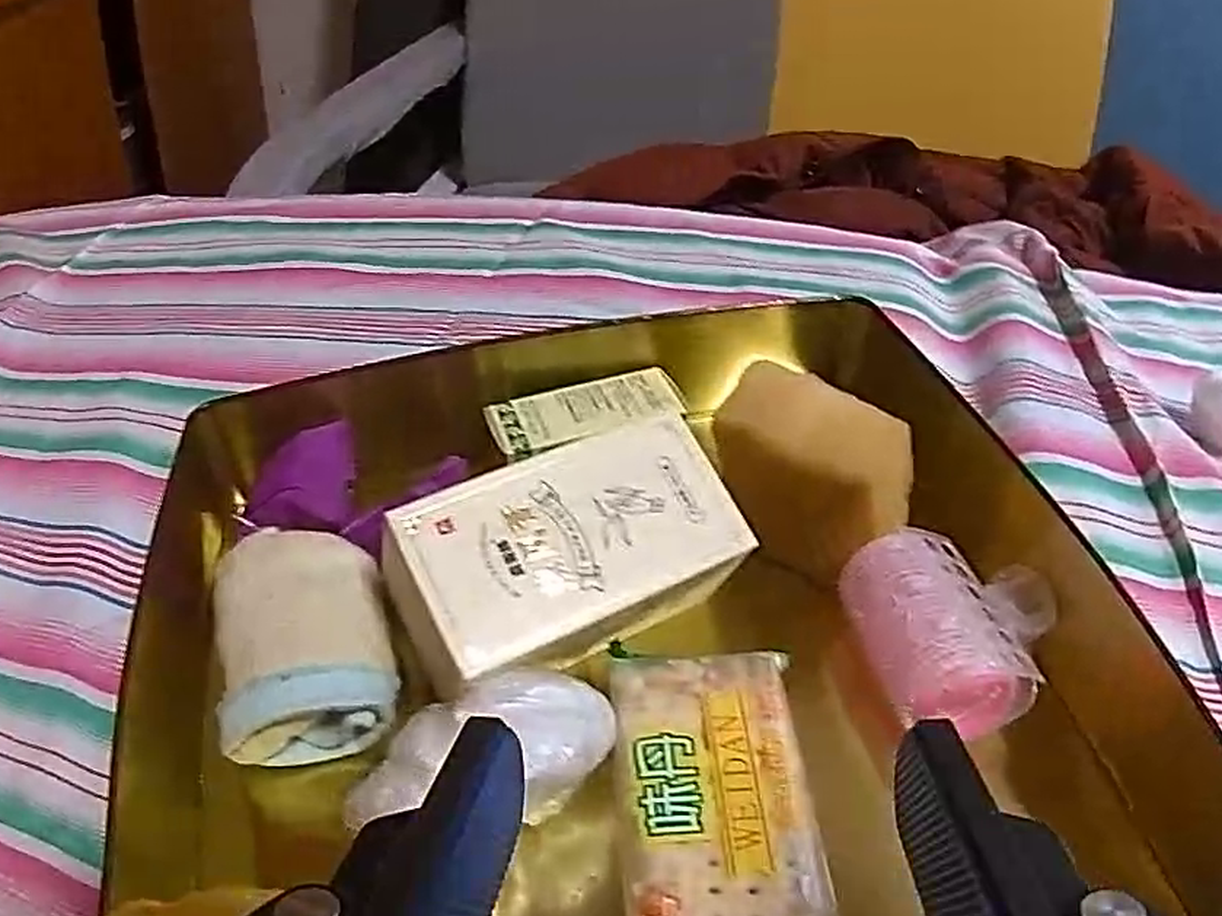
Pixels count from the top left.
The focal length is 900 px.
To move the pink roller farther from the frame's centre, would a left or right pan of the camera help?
Left
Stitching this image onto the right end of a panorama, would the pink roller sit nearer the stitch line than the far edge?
No
